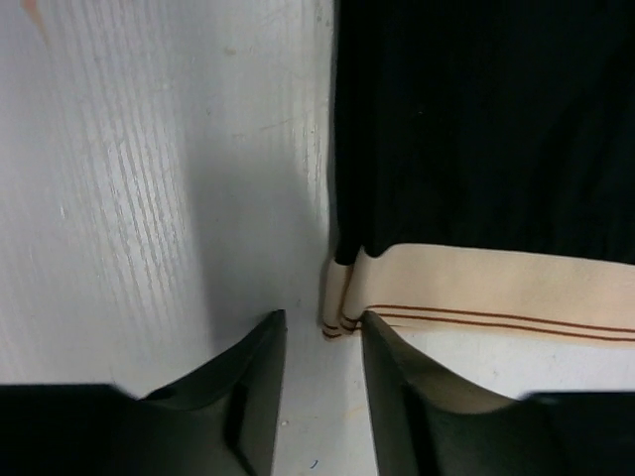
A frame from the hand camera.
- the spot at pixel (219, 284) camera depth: 14 centimetres
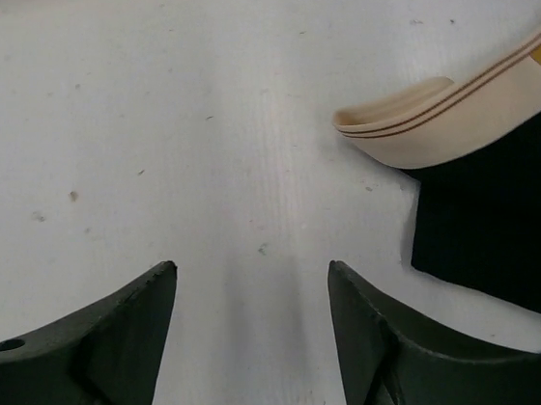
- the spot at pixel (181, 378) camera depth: 22 centimetres
